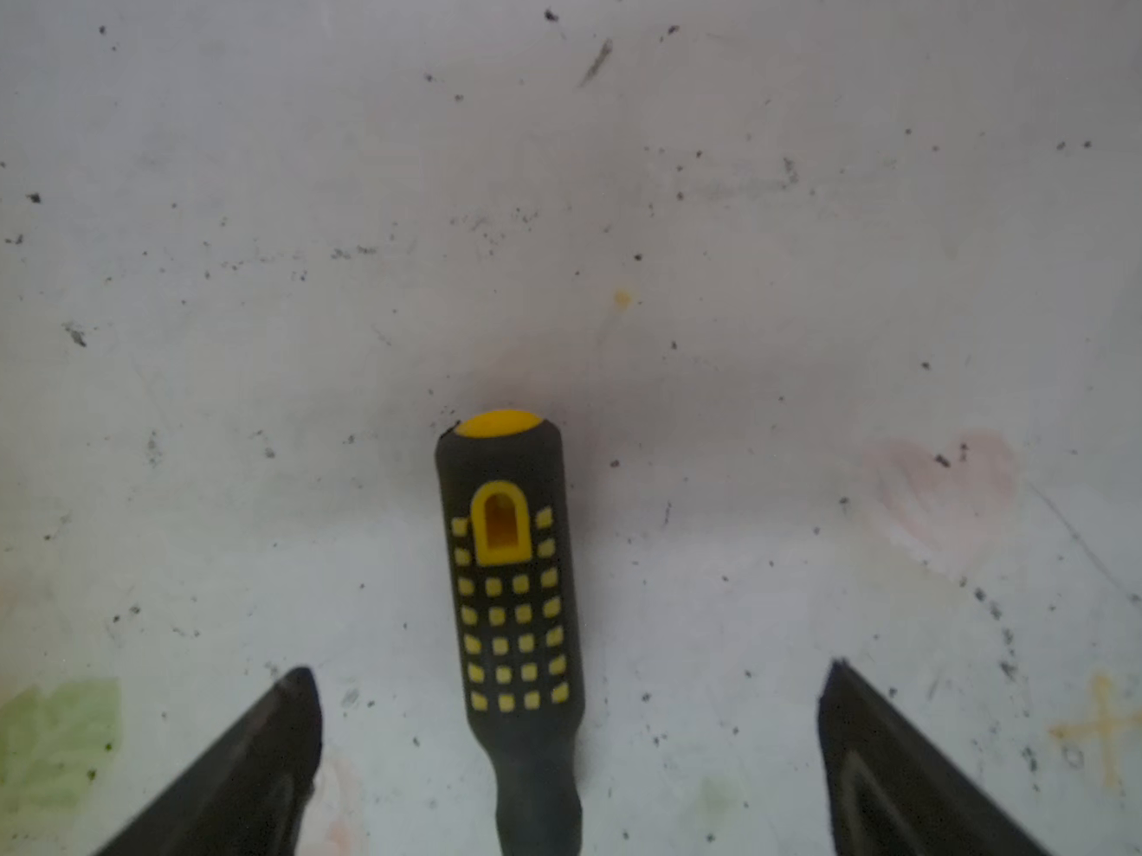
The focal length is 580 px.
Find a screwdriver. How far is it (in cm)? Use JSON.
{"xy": [501, 450], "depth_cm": 11.4}
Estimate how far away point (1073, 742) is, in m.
0.14
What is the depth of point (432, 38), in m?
0.13
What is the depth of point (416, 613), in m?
0.14
